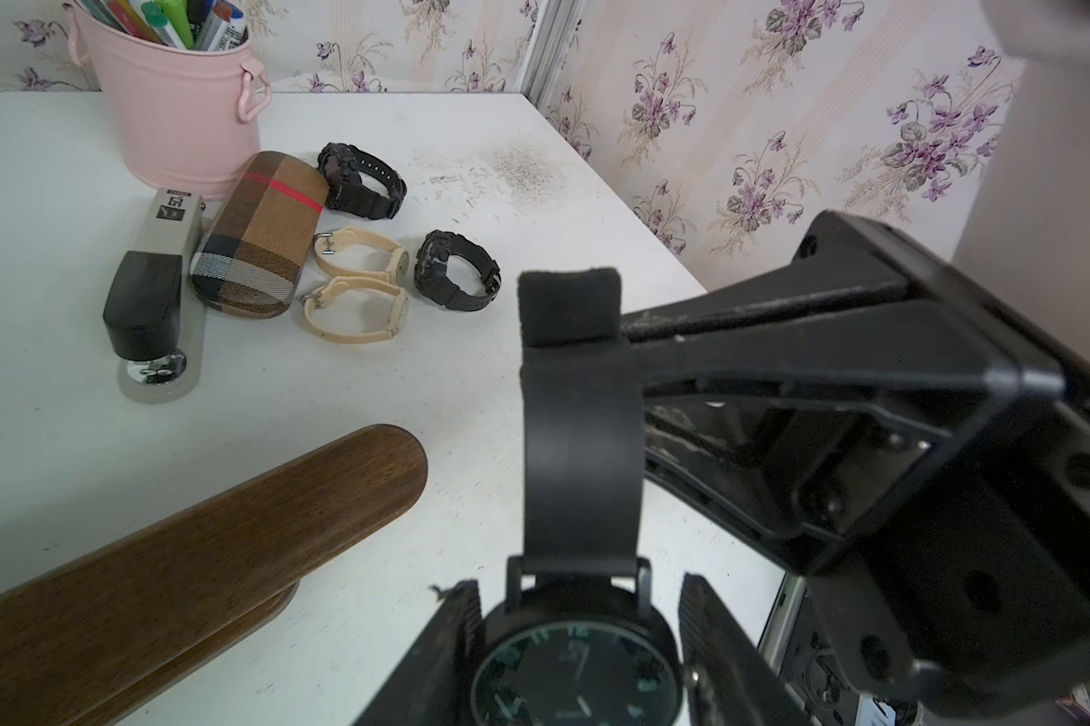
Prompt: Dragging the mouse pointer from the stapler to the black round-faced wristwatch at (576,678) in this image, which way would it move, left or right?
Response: right

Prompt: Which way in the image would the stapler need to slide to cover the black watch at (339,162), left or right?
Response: right

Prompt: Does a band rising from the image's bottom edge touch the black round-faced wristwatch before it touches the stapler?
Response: yes

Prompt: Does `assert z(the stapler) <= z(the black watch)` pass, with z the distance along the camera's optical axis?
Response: yes

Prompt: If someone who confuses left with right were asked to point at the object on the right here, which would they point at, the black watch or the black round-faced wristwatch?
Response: the black watch

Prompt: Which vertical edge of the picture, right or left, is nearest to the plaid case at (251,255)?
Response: left

